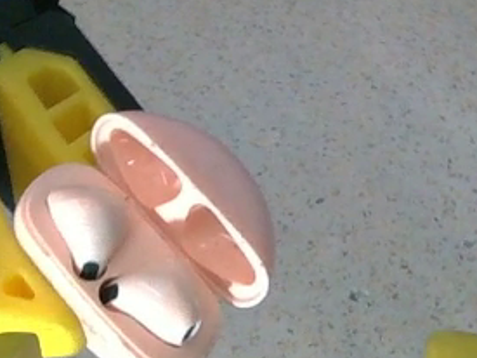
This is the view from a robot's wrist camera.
Q: If an outpainting tool extended the scene outward past the lid, away from the whitish earbud @ (89, 214), which border would grow, left or right?
A: Right
Q: Would a hand coming straight in from the right edge of the frame pass the whitish earbud @ (89, 214)'s horizontal position before reaching the lid's?
A: No
